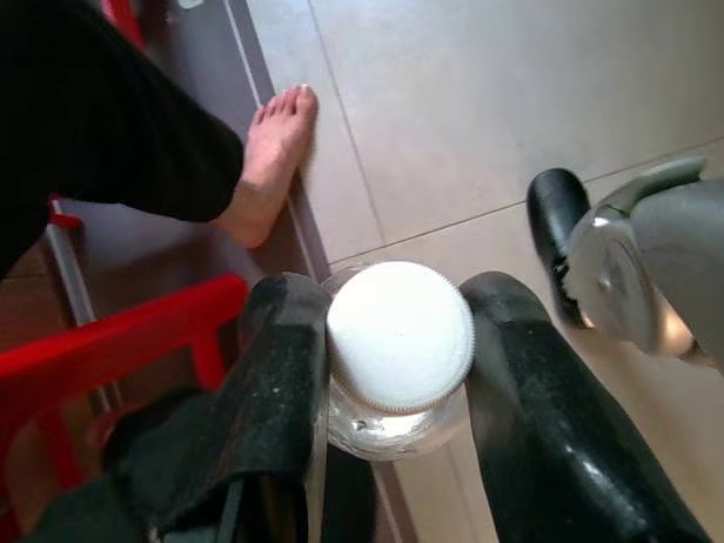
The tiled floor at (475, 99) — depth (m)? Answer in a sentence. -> The camera is 0.617 m from the tiled floor at (475, 99).
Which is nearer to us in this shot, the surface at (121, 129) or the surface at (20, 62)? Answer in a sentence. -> The surface at (20, 62) is closest.
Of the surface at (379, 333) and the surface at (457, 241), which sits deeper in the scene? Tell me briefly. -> Probably the surface at (457, 241).
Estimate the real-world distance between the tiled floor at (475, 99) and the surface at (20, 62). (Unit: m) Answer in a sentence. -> It comes to 0.495 m.
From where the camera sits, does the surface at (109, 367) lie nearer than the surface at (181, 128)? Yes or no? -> No.
